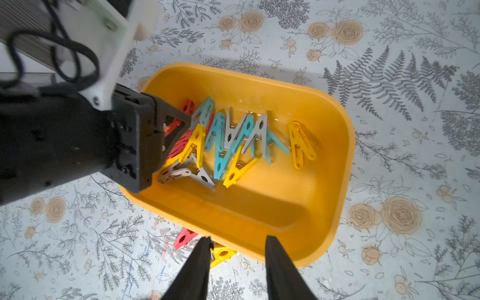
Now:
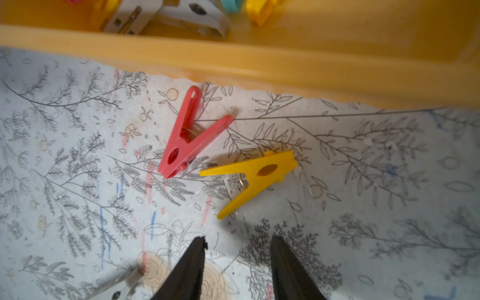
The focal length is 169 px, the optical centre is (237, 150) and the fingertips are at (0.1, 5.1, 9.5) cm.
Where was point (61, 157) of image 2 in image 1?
[114, 224]
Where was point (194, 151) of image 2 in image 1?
[192, 238]
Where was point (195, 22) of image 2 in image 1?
[203, 183]
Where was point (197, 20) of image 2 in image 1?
[203, 183]
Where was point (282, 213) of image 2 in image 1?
[229, 275]
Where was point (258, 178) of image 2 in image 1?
[220, 256]
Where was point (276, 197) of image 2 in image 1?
[227, 266]
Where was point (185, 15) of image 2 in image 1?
[199, 180]
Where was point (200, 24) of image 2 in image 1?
[205, 184]
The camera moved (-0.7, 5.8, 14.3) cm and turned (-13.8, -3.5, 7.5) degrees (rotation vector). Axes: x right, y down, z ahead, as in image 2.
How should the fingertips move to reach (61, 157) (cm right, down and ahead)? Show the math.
In image 1: (114, 224)
Lens distortion: small
Corrected for the turn = (114, 224) rotated by (13.8, 3.5, -7.5) degrees = (145, 190)
Shift in x = 145 - 61 = 84 px
Pixels from centre = 145 - 237 = -92 px
Depth = (focal length * move right - pixels from centre * move ahead) / shift = (169 * (-0.7) - (-92) * 14.3) / 84 = (-118.3 - (-1315.6)) / 84 = 1197.3 / 84 = 14.3 cm
Right of the camera = (x - centre x) * depth / focal length = (61 - 237) * 14.3 / 169 = -14.9 cm
Down from the camera = (y - centre y) * depth / focal length = (157 - 150) * 14.3 / 169 = 0.6 cm
Offset = (right, down, depth) - fingertips = (-14.9, 0.6, 14.3) - (0.1, 5.1, 9.5) = (-15.0, -4.5, 4.8) cm
Between the fingers? no
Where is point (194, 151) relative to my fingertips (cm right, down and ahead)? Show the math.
In image 1: (192, 238)
Lens distortion: small, but non-square pixels can throw off triangulation
Depth: about 10.3 cm
Right of the camera = (x - centre x) * depth / focal length = (194 - 237) * 10.3 / 169 = -2.6 cm
Down from the camera = (y - centre y) * depth / focal length = (151 - 150) * 10.3 / 169 = 0.1 cm
Offset = (right, down, depth) - fingertips = (-2.6, 0.1, 10.3) - (0.1, 5.1, 9.5) = (-2.7, -5.0, 0.8) cm
Between the fingers? no
